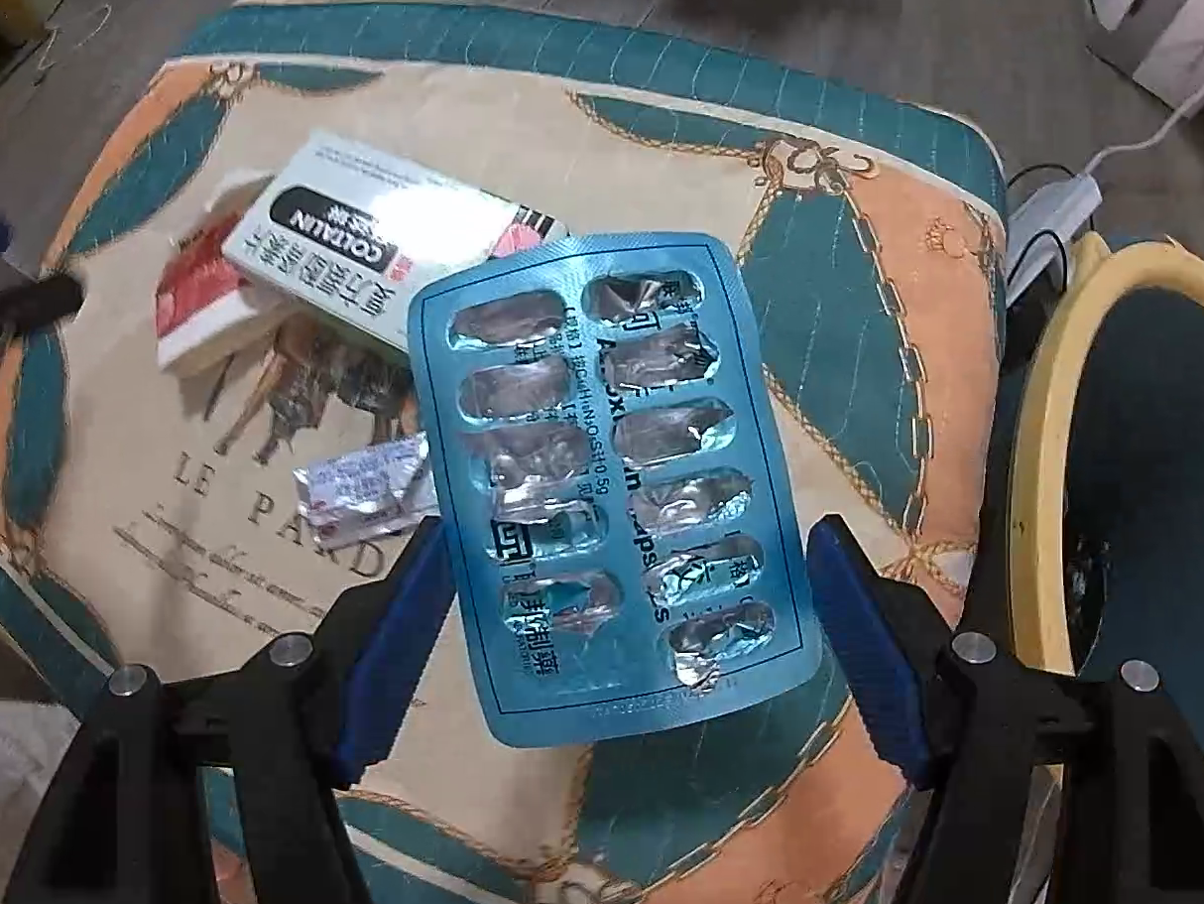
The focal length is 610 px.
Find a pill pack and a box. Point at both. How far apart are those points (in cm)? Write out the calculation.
Pill pack: pixel (610, 478), depth ≈ 10.8 cm
Box: pixel (356, 227), depth ≈ 21.1 cm
Gap in the image plane ≈ 12.6 cm
Depth gap = 21.1 - 10.8 = 10.3 cm
Total distance = √(gap in the image plane² + depth gap²) = √(12.6² + 10.3²) = 16.3 cm
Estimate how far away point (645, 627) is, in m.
0.104
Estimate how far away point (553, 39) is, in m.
0.264
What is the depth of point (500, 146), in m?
0.251
